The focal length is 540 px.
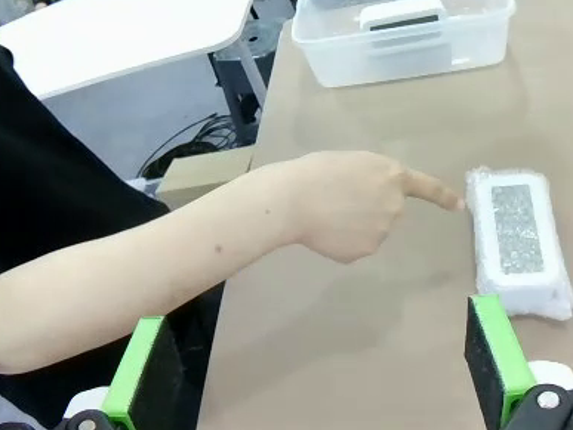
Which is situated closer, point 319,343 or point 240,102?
point 319,343

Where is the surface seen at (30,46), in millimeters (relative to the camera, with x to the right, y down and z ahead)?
(-740, -467, 1370)

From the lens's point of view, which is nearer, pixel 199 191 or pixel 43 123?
pixel 43 123

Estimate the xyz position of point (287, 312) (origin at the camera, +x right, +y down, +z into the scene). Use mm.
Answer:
(1, 107, 584)

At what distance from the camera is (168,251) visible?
38.6cm

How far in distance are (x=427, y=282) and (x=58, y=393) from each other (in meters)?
0.460

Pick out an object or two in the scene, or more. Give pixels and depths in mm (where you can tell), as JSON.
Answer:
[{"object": "flat wrapped clock", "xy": [520, 240], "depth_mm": 486}, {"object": "bare white clock", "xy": [403, 15]}]

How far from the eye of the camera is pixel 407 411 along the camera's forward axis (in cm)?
47.2

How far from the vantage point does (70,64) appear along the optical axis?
1.182 m

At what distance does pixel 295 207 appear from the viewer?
39.5 centimetres

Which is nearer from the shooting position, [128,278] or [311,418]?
[128,278]

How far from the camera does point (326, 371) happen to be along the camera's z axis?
0.524 metres

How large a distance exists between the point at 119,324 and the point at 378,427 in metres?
0.253

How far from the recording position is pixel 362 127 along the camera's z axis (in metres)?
0.737

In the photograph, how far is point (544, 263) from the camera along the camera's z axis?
1.515ft

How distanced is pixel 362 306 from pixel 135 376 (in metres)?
0.456

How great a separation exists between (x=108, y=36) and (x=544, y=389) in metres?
1.298

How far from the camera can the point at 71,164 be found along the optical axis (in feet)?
1.886
